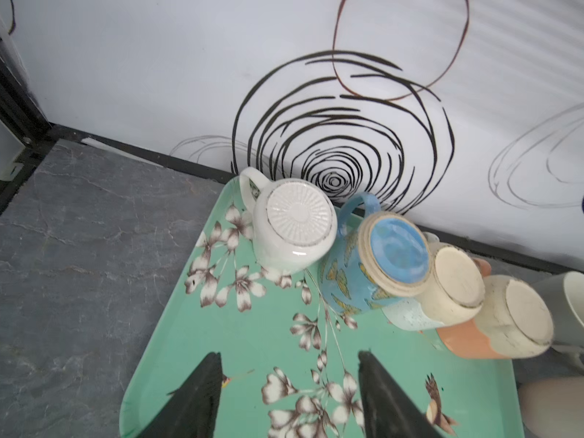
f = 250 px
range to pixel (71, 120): 13.4 inches
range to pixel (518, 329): 10.3 inches
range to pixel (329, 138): 13.1 inches
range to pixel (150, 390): 9.2 inches
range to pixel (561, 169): 12.8 inches
